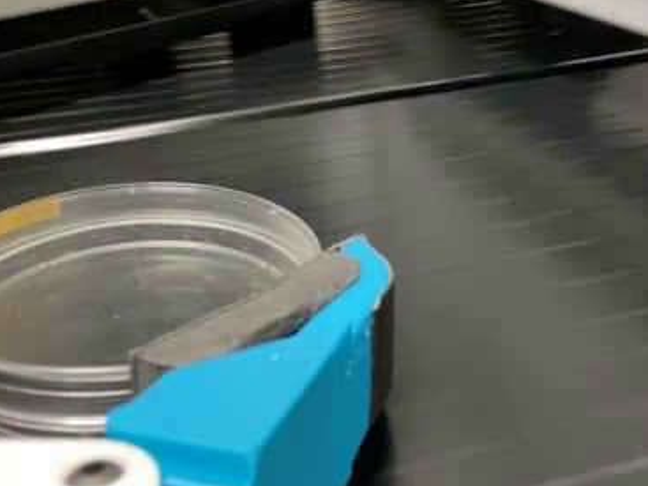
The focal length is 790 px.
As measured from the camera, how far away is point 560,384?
0.580 feet

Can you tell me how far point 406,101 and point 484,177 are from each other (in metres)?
0.075

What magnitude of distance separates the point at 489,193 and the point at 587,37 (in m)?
0.168

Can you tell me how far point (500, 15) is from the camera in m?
0.424

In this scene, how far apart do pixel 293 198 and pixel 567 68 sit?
165 millimetres

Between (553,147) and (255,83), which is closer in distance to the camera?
(553,147)

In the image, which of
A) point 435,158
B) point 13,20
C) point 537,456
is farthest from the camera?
point 13,20

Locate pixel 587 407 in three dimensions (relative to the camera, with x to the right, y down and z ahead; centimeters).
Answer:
(5.6, 3.5, 17.0)

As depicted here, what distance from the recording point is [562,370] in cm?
18.1

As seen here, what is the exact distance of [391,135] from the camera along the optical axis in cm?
30.1

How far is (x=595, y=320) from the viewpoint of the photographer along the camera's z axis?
19.5 centimetres

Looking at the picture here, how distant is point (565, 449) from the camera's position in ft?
0.527

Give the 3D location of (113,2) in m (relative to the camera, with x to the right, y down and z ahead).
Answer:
(-0.098, -0.112, 0.369)

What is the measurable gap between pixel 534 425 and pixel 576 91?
197 mm

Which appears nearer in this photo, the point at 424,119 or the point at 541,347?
the point at 541,347

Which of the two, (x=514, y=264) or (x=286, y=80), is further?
(x=286, y=80)

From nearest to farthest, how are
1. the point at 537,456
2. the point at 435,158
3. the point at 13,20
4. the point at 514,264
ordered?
the point at 537,456 < the point at 514,264 < the point at 435,158 < the point at 13,20

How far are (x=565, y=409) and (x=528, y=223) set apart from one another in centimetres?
8.0

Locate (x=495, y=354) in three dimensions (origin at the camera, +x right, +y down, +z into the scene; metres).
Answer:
(0.040, 0.026, 0.188)

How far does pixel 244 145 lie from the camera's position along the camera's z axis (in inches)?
11.82

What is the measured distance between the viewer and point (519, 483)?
0.507ft

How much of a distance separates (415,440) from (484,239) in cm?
8.3

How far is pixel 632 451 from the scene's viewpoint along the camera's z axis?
15.9 centimetres
